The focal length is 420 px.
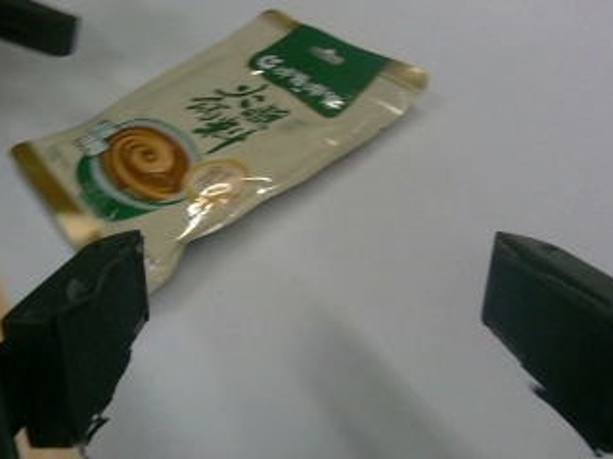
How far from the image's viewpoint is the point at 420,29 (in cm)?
26.5

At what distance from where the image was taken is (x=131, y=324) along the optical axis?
0.264 feet

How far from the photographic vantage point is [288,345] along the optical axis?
0.515 ft

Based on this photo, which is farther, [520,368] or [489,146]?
[489,146]

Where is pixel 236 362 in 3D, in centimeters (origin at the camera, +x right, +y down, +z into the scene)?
(-2.6, 5.0, 15.4)

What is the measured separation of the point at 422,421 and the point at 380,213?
86mm

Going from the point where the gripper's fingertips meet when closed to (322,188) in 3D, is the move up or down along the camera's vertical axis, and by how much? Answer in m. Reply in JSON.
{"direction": "up", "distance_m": 0.026}

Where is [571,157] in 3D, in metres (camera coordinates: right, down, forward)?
(0.125, -0.034, 0.204)

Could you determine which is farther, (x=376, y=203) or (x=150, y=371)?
(x=376, y=203)

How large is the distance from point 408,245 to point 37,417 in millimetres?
146

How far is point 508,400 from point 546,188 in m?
0.10

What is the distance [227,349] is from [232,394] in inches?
0.67

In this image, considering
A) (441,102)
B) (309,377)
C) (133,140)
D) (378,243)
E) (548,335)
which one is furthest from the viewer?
(441,102)

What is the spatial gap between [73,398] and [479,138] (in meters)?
0.21

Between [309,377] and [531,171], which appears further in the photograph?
[531,171]

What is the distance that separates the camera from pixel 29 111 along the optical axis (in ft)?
0.78

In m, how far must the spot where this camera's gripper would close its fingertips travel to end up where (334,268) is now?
0.06

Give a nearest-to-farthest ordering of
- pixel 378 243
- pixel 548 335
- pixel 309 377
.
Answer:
pixel 548 335, pixel 309 377, pixel 378 243

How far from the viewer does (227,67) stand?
24.3cm

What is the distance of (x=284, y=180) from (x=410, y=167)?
62 mm

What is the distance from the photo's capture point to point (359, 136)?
205 mm

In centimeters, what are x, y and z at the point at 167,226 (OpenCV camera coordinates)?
(-5.8, -0.1, 17.0)

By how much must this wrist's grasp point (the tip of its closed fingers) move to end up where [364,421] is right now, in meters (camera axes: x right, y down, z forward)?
(0.018, 0.059, 0.029)

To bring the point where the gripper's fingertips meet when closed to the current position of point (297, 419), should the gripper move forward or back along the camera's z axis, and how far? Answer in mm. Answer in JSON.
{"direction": "forward", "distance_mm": 30}

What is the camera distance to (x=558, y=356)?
0.07 metres

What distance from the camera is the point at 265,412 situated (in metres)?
0.14

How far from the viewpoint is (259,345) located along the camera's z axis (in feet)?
0.52
